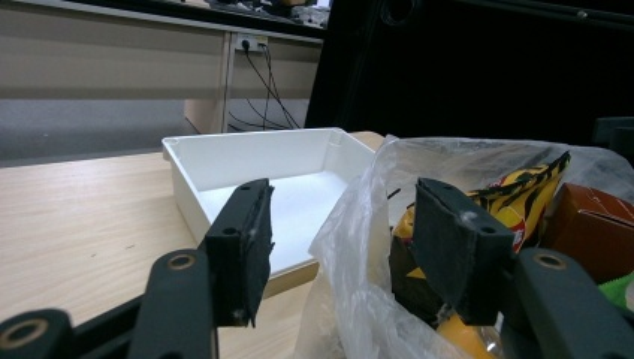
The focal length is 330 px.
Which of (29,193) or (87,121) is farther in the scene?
(87,121)

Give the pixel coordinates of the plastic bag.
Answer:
[359,225]

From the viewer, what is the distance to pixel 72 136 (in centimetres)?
171.8

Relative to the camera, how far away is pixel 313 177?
565mm

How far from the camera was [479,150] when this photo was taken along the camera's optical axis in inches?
9.30

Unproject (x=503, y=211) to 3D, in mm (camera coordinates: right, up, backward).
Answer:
(130, -22, -225)

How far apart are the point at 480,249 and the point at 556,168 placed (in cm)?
22.8

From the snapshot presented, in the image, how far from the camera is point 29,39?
118.5cm

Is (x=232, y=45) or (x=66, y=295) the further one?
(x=232, y=45)

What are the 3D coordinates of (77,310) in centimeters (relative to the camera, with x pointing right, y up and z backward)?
(-20.6, -11.2, -27.6)

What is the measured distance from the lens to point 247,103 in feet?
7.998

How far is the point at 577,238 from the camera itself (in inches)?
9.04

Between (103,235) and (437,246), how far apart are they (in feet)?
1.238

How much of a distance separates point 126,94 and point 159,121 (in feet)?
2.155

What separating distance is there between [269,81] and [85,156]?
3.315 ft

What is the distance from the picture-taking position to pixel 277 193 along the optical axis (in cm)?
49.7

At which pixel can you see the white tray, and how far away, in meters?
(247, 159), 0.481 meters

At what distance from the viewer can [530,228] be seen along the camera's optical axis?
0.242 m
